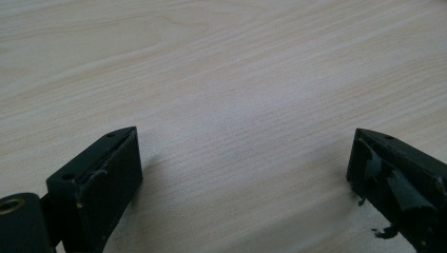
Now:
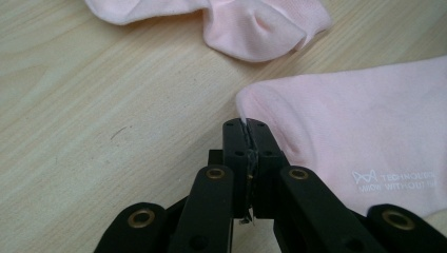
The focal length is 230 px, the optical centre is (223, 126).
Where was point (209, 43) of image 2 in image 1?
out of view
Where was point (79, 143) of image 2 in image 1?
[368, 38]
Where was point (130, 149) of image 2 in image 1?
[415, 52]
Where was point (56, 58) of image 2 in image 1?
out of view
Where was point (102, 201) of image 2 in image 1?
[395, 81]
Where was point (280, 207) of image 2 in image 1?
on the gripper
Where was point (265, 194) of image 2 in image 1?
on the gripper
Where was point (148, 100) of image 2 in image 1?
[427, 23]
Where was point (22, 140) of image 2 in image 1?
[320, 24]
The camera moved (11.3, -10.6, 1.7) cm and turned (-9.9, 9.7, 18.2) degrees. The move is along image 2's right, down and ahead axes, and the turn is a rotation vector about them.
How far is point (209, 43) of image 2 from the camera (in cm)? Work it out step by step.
Same point in image 1: out of view, so can't triangulate
Depth by eye ≈ 13.4 cm
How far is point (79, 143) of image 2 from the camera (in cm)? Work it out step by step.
Same point in image 1: (368, 38)
Lens distortion: small
Without the rotation = (368, 38) rotated by (9.9, -9.7, -18.2) degrees = (290, -39)
Parallax in x = 290 − 79 = 211 px
Pixels from centre = 290 − 223 = 67 px
Depth = (focal length × move right − pixels from centre × move ahead) / parallax = (230 × 11.3 − 67 × 1.7) / 211 = (2599 − 113.9) / 211 = 2485.1 / 211 = 11.8 cm
